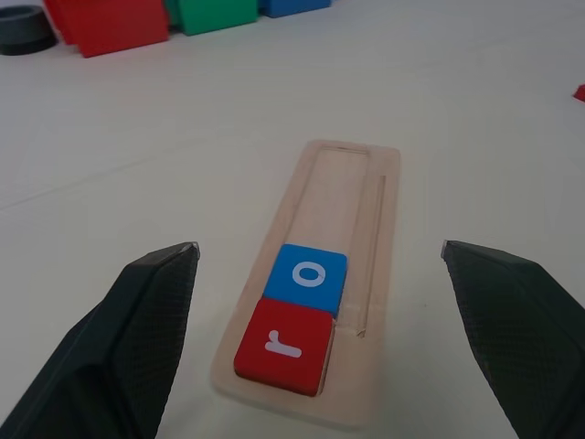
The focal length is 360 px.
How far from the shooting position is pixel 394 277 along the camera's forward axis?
0.531ft

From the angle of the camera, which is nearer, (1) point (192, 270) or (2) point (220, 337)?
(1) point (192, 270)

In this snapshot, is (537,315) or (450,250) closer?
(537,315)

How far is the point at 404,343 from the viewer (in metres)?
0.139

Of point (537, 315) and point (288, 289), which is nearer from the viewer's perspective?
point (537, 315)

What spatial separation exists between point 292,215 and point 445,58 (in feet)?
0.864

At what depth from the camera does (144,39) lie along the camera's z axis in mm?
412

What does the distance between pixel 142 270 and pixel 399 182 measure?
16.7 cm

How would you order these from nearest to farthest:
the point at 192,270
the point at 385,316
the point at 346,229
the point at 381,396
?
the point at 192,270 < the point at 381,396 < the point at 385,316 < the point at 346,229

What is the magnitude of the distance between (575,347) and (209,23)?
48.4 centimetres

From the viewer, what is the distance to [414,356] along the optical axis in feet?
0.441

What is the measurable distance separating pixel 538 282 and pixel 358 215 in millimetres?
122

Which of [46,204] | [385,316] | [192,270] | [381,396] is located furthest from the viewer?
[46,204]

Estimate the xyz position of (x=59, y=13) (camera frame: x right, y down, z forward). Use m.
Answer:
(-0.234, -0.210, 0.360)

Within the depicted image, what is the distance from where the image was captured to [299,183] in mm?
212

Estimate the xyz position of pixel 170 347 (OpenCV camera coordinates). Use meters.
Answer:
(-0.027, 0.028, 0.080)

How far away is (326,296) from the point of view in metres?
0.148

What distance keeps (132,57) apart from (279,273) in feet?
1.152

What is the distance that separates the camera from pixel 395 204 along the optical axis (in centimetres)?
19.6

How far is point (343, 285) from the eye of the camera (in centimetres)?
15.5

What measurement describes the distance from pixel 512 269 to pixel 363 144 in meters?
0.174

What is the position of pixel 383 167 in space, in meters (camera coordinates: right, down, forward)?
(0.056, -0.032, 0.220)

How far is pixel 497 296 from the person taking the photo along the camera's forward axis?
0.256 feet
